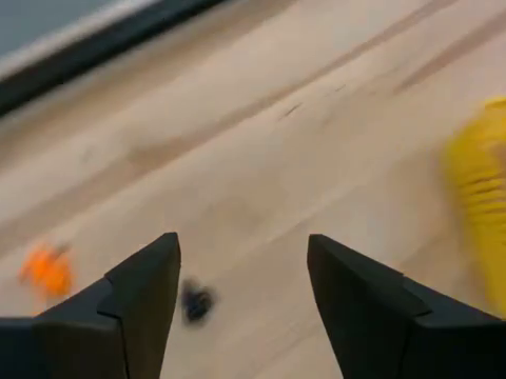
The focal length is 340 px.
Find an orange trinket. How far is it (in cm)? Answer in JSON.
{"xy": [46, 267], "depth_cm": 23.5}
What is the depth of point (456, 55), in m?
0.278
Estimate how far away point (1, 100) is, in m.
0.247
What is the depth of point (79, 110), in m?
0.258
